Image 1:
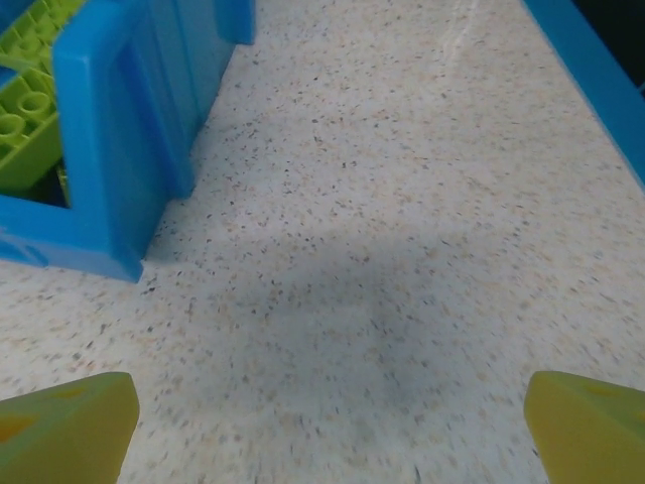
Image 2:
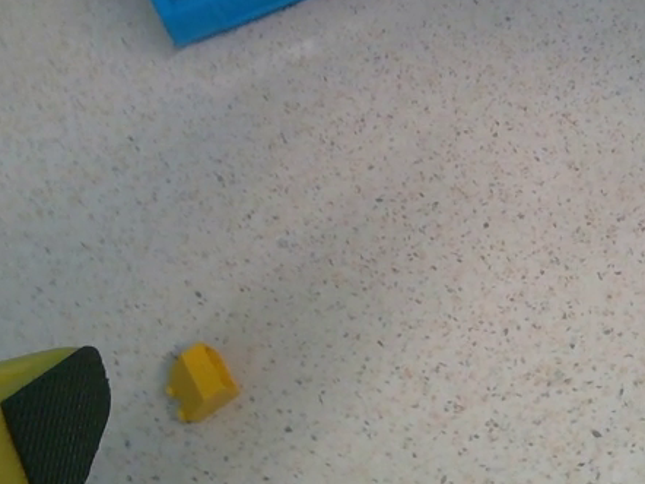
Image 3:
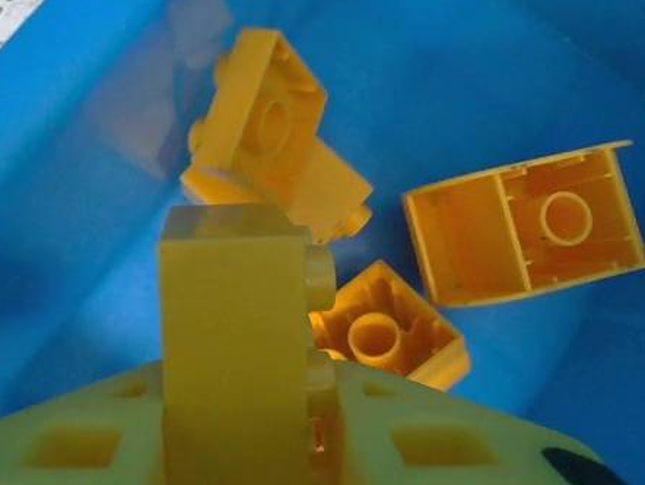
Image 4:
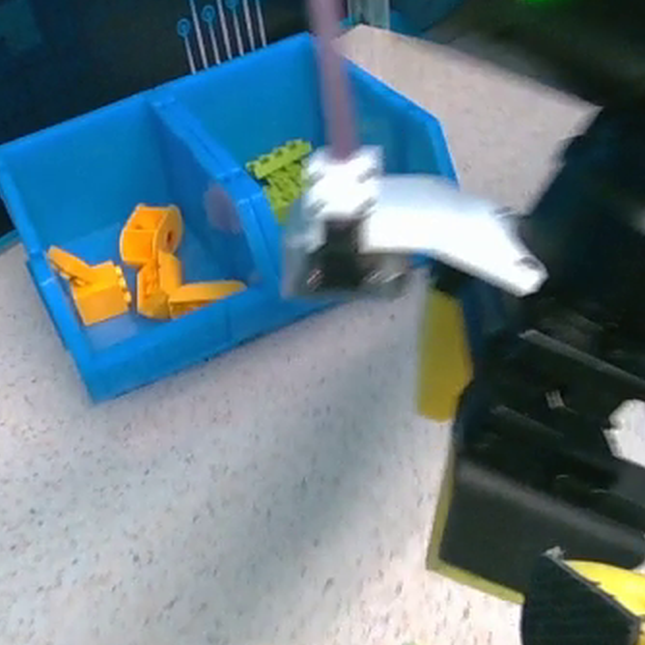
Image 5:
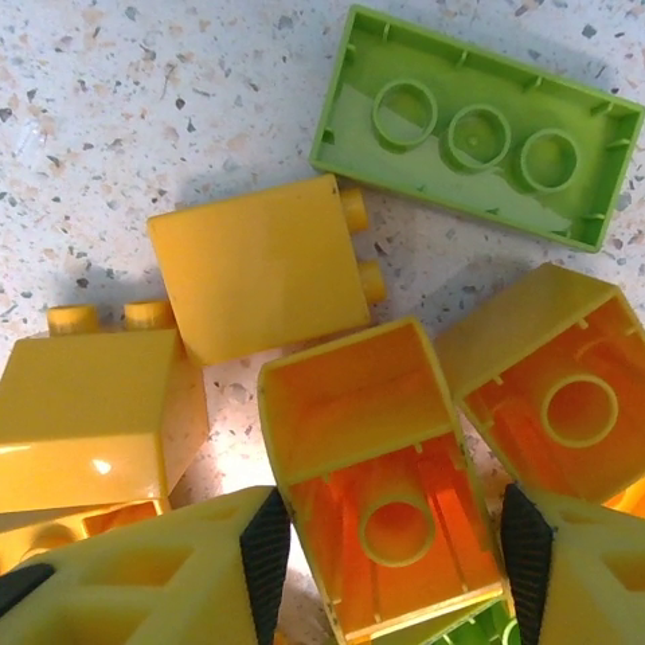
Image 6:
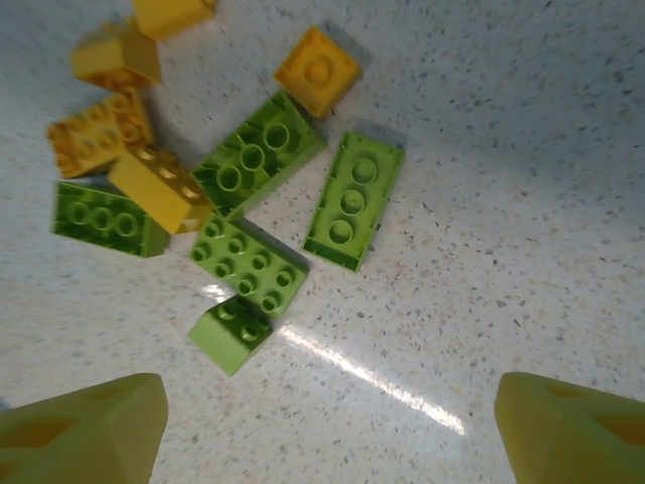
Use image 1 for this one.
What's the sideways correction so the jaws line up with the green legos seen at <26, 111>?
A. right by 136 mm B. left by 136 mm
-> B
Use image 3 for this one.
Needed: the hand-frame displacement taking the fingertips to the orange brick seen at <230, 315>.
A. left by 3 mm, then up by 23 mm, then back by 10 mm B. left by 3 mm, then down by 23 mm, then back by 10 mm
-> A
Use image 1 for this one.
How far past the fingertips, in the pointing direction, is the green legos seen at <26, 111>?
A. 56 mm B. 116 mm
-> B
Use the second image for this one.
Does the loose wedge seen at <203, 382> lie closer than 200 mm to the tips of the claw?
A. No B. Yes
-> A
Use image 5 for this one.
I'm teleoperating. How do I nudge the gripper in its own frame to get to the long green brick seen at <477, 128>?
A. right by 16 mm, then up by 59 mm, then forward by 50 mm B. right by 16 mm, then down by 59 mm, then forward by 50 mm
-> A
